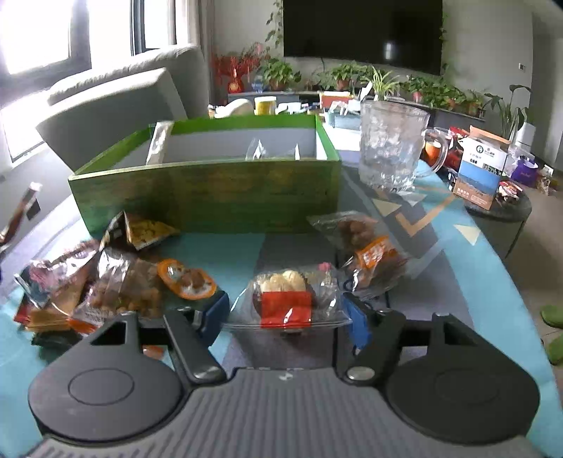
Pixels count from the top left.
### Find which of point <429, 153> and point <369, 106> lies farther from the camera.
Point <429, 153>.

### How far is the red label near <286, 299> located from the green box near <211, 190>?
~0.13m.

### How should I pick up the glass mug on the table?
Hold it firmly by its handle and keep it upright, since glass can break.

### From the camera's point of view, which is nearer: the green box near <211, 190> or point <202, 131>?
The green box near <211, 190>.

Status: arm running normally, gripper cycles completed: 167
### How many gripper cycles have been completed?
167 cycles

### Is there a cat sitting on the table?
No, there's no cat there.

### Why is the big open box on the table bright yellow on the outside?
It's green, not yellow.

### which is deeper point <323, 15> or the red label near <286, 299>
Point <323, 15>.

